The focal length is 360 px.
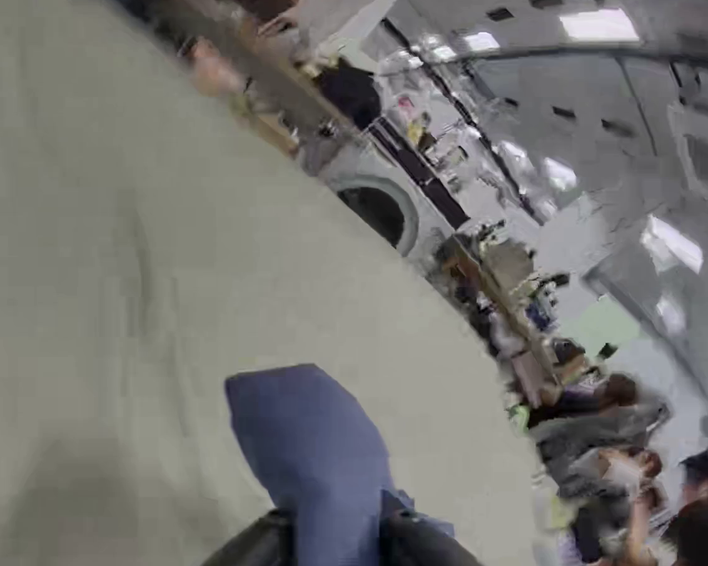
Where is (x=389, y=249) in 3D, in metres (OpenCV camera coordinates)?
(0.117, -0.113, 1.180)

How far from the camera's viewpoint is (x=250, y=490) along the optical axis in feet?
0.721

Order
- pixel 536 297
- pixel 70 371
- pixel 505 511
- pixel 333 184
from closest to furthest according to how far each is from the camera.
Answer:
pixel 70 371
pixel 505 511
pixel 333 184
pixel 536 297

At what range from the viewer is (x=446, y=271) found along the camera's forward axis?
5.352 ft

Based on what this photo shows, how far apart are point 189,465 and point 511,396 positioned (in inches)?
42.38

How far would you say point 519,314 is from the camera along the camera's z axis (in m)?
1.789

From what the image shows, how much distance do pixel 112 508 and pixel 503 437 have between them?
855 mm

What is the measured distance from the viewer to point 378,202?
56.57 inches

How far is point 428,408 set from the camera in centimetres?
55.7

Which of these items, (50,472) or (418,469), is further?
(418,469)

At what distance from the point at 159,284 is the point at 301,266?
10.98 inches

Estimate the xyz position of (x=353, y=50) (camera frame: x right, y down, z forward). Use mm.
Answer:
(41, -5018, 6729)

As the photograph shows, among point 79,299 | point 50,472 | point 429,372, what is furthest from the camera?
point 429,372

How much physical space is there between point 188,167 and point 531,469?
102.8 cm

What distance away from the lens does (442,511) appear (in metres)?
0.374

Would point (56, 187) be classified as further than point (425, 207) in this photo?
No

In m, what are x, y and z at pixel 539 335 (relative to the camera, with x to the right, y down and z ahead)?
(1.227, 0.312, 2.140)

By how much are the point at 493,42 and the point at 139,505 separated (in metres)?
7.289

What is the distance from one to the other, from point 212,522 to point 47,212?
0.281 metres

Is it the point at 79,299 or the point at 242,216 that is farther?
the point at 242,216

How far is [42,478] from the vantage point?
12.0 centimetres

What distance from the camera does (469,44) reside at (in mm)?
5830

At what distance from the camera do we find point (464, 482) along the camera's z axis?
46.7 centimetres
